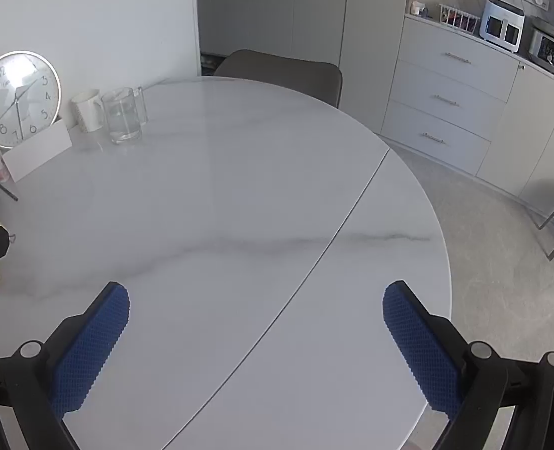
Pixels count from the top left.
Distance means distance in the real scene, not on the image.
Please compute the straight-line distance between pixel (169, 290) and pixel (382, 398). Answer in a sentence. The distance from pixel (169, 290) to pixel (382, 398) is 32.0cm.
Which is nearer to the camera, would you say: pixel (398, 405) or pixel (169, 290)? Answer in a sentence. In the depth comparison of pixel (398, 405) and pixel (169, 290), the closer one is pixel (398, 405).
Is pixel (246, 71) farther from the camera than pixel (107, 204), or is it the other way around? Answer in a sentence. Looking at pixel (246, 71) and pixel (107, 204), the one further back is pixel (246, 71).
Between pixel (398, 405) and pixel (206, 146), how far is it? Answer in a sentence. The distance from pixel (206, 146) to pixel (398, 405) is 60.8cm.
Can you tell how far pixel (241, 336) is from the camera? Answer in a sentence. The depth of pixel (241, 336) is 37.8cm.
